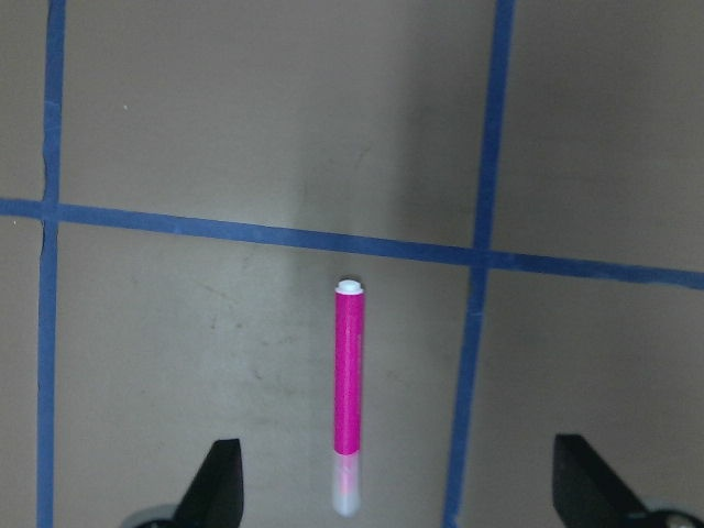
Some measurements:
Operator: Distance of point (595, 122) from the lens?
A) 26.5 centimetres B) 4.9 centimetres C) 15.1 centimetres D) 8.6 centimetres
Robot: A
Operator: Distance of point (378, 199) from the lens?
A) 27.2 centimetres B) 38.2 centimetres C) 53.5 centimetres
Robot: A
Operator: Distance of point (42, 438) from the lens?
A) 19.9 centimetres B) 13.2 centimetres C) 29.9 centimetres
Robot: C
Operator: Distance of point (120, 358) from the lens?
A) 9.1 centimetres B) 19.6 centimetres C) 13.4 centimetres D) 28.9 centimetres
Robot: D
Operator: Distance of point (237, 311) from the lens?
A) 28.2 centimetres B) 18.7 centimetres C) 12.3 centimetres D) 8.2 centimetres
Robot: A
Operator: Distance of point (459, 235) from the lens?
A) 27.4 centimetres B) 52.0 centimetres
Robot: A
